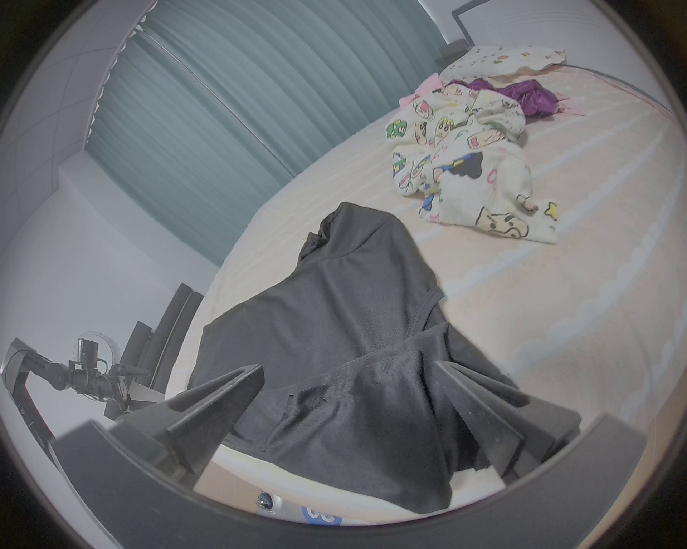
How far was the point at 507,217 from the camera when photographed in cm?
13.2

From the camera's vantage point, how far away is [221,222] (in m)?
1.838

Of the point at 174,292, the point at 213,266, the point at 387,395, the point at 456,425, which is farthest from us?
the point at 213,266

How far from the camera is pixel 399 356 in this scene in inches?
4.52

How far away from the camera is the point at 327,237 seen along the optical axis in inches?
12.62

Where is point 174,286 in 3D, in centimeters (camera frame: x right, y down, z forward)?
(-192.6, 13.4, 165.8)

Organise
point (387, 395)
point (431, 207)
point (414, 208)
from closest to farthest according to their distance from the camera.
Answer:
1. point (387, 395)
2. point (431, 207)
3. point (414, 208)

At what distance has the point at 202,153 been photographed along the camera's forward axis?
1.280 m

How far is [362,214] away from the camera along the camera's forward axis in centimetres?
29.4

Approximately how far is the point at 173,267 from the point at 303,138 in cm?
198.9

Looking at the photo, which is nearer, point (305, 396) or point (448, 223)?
point (305, 396)

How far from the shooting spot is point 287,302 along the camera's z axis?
28.0 cm

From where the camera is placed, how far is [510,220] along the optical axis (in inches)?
5.07

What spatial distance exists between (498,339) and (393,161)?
33.7cm

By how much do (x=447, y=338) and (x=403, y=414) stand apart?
0.188ft

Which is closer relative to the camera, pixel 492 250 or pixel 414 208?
pixel 492 250

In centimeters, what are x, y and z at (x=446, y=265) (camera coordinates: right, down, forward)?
(9.9, -1.0, 16.4)

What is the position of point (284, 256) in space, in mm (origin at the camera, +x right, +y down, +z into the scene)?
(-132, -41, 406)

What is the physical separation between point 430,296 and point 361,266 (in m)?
0.103

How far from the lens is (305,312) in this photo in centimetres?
24.2

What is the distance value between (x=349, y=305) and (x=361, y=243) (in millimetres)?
93

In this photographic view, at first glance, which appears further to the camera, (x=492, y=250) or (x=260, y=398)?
(x=260, y=398)

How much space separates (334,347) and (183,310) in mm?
2251
